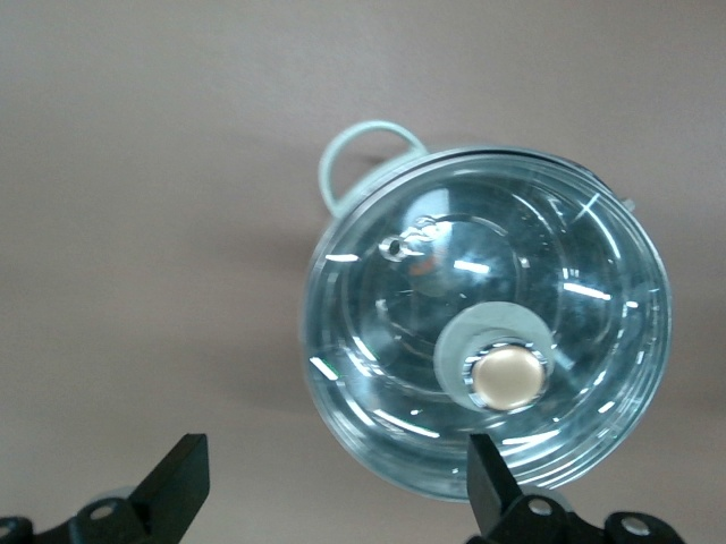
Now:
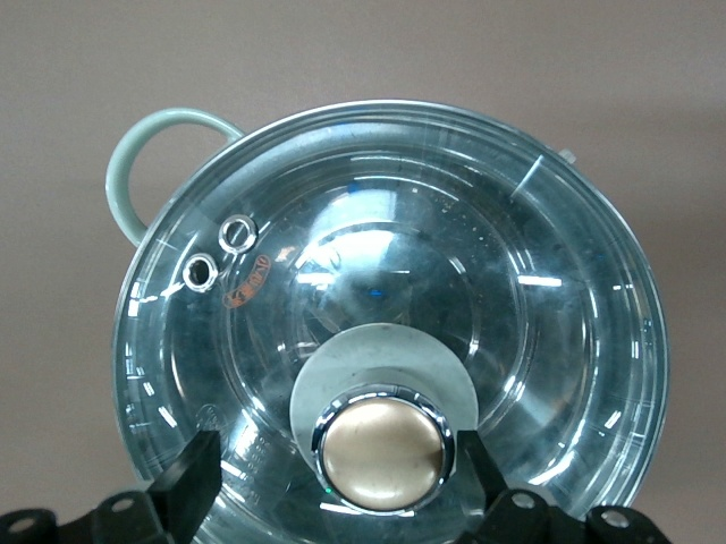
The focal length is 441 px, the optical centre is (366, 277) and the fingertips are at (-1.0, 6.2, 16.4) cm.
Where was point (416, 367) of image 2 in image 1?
[525, 332]
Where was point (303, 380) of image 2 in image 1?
[452, 328]
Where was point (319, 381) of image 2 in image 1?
[462, 330]
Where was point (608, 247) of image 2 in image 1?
[644, 274]
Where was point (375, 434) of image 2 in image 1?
[509, 366]
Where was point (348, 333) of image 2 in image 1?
[489, 305]
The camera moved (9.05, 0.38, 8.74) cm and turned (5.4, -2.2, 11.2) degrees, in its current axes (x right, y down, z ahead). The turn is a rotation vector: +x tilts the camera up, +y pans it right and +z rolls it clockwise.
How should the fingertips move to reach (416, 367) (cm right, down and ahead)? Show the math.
In image 1: (525, 332)
Lens distortion: small
With the camera's turn undone = (525, 332) rotated by (-5.4, 2.2, -11.2) degrees = (559, 341)
Shift in x = 559 − 416 = 143 px
Pixels from centre = 559 − 366 = 193 px
Depth = (focal length × move right − pixels from centre × move ahead) / shift = (441 × 9.05 − 193 × 8.74) / 143 = (3991.05 − 1686.82) / 143 = 2304.23 / 143 = 16.1 cm
Right of the camera = (x − centre x) × depth / focal length = (416 − 366) × 16.1 / 441 = 1.8 cm
Down from the camera = (y − centre y) × depth / focal length = (367 − 277) × 16.1 / 441 = 3.3 cm
From the fingertips = (right, down, depth) − fingertips = (1.8, 3.3, 16.1) − (-1.0, 6.2, 16.4) = (2.8, -2.9, -0.3) cm
Would the fingertips close on that exact spot? no
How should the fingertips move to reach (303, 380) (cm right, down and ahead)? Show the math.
In image 1: (452, 328)
Lens distortion: small
With the camera's turn undone = (452, 328) rotated by (-5.4, 2.2, -11.2) degrees = (484, 351)
Shift in x = 484 − 303 = 181 px
Pixels from centre = 484 − 366 = 118 px
Depth = (focal length × move right − pixels from centre × move ahead) / shift = (441 × 9.05 − 118 × 8.74) / 181 = (3991.05 − 1031.32) / 181 = 2959.73 / 181 = 16.4 cm
Right of the camera = (x − centre x) × depth / focal length = (303 − 366) × 16.4 / 441 = -2.3 cm
Down from the camera = (y − centre y) × depth / focal length = (380 − 277) × 16.4 / 441 = 3.8 cm
From the fingertips = (right, down, depth) − fingertips = (-2.3, 3.8, 16.4) − (-1.0, 6.2, 16.4) = (-1.3, -2.4, 0.0) cm
Would the fingertips close on that exact spot? no
